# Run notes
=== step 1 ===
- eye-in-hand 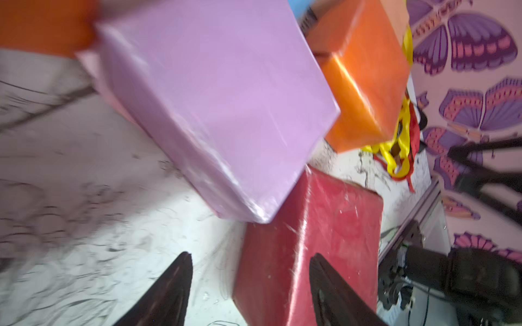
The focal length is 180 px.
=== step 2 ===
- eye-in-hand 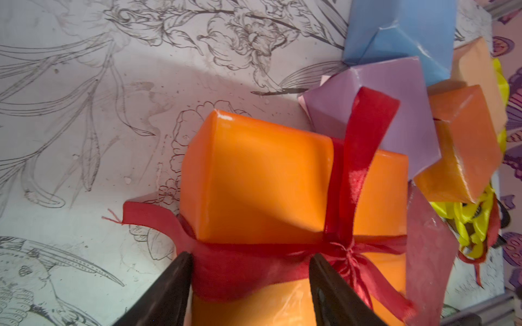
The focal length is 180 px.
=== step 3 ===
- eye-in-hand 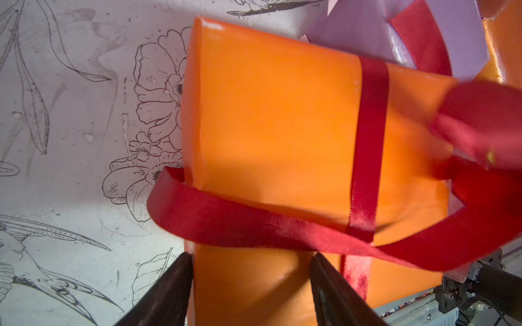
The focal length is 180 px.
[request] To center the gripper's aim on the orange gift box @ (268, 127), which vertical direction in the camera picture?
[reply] up
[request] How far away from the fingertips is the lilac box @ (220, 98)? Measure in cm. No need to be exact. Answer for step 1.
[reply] 9
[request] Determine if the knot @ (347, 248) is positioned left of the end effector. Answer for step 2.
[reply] No
